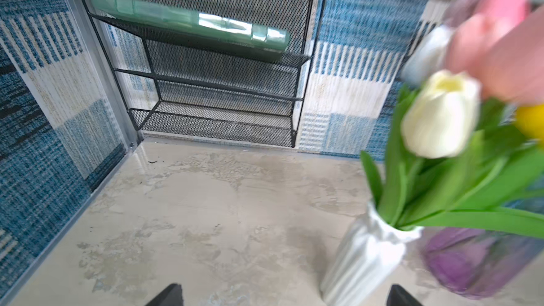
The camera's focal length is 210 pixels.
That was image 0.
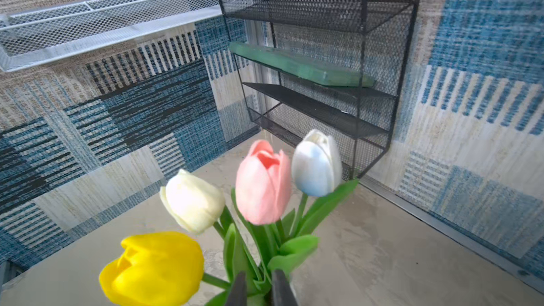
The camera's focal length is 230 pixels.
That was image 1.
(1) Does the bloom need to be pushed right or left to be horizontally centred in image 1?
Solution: right
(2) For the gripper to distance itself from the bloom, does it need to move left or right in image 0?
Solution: left
